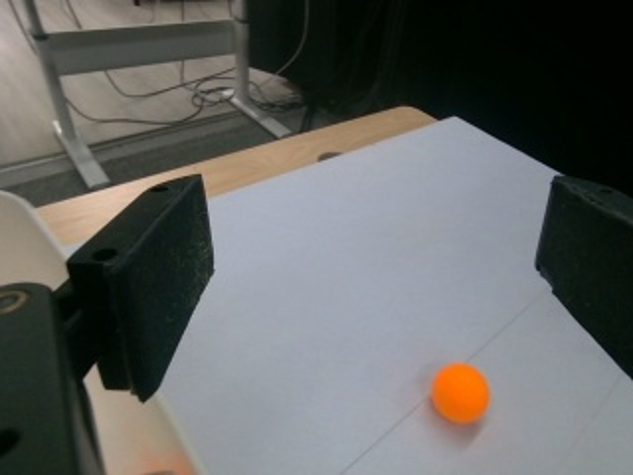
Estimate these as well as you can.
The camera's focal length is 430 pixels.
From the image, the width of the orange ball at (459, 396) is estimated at 4 cm.
